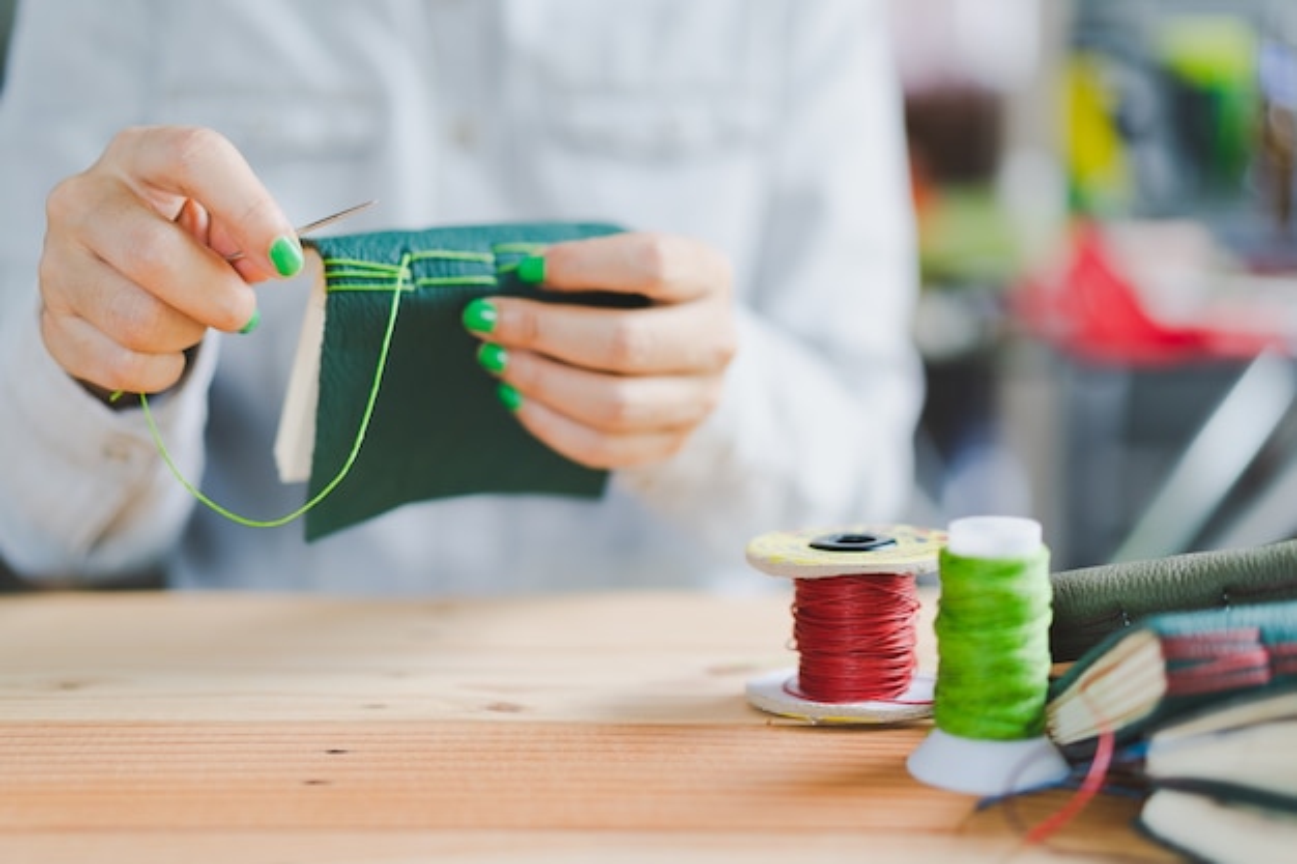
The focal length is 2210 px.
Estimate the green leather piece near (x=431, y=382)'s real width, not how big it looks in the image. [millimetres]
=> About 95mm
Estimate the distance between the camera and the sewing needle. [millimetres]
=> About 613mm
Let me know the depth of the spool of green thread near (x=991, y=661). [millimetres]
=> About 559mm
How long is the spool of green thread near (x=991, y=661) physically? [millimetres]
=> About 70mm
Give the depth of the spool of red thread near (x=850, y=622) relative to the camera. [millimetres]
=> About 597mm
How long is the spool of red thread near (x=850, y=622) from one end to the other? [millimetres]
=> About 54mm
